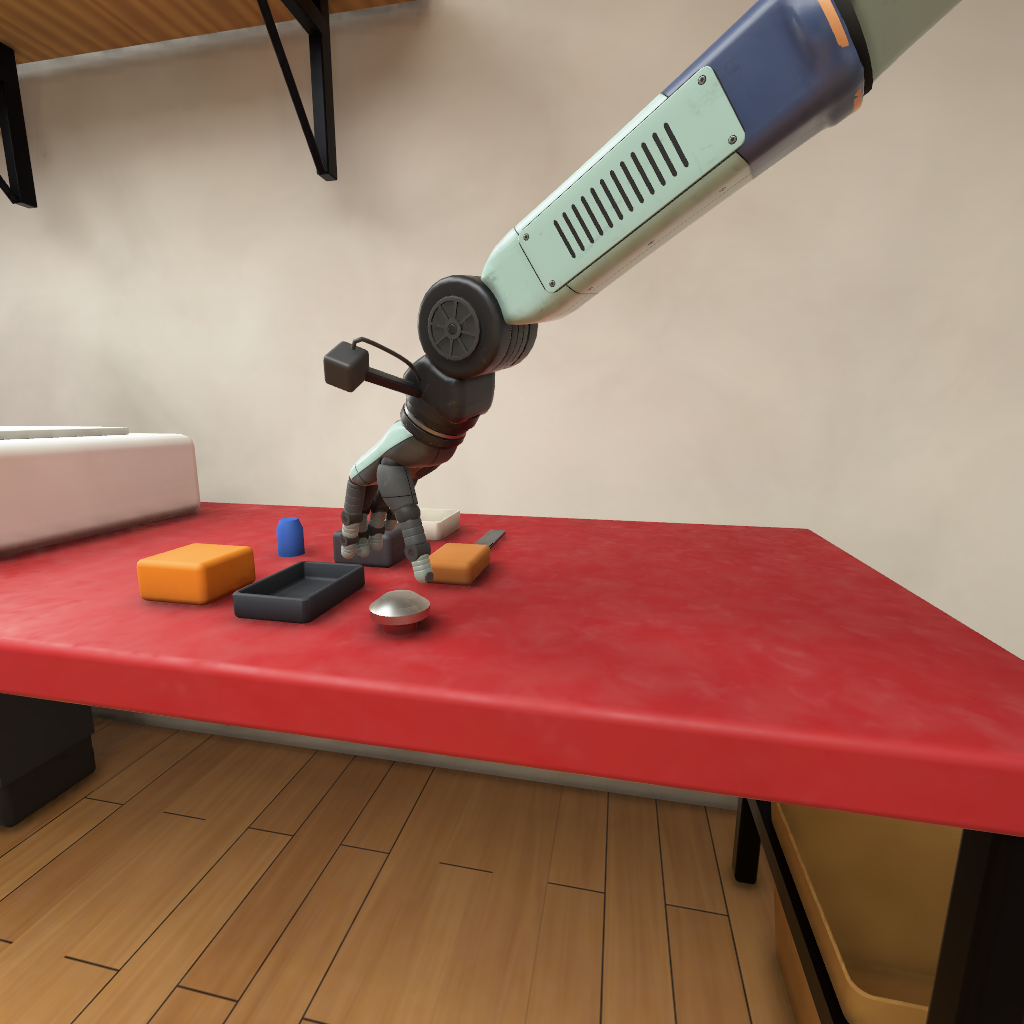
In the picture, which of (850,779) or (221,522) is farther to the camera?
(221,522)

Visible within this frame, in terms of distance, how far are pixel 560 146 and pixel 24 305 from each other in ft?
5.01

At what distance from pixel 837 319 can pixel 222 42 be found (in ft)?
5.01

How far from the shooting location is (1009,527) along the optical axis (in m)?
1.07

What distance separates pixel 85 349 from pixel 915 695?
192.0 centimetres

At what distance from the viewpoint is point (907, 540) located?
44.01 inches

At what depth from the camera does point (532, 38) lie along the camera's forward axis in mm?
1090

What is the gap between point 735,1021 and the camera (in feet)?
2.79

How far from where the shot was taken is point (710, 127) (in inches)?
10.90

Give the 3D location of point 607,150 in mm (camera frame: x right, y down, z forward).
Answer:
(56, -211, 304)

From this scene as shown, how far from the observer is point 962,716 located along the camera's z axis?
1.244ft

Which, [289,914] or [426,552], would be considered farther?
[289,914]

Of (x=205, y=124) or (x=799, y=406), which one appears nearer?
(x=799, y=406)

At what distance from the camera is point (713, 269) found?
1099 mm

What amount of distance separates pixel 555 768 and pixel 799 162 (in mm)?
1219

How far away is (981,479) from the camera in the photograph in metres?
1.07

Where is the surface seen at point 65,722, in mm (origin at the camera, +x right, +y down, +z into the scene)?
(-1146, 540, 1337)

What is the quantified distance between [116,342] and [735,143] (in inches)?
66.22

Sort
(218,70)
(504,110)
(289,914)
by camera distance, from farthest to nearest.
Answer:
(218,70) → (504,110) → (289,914)

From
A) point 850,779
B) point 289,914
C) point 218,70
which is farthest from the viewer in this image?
point 218,70

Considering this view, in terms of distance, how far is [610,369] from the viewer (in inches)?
46.34

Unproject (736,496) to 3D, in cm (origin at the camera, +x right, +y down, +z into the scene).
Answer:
(50.5, -3.5, 117.2)

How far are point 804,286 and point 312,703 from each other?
3.859 ft
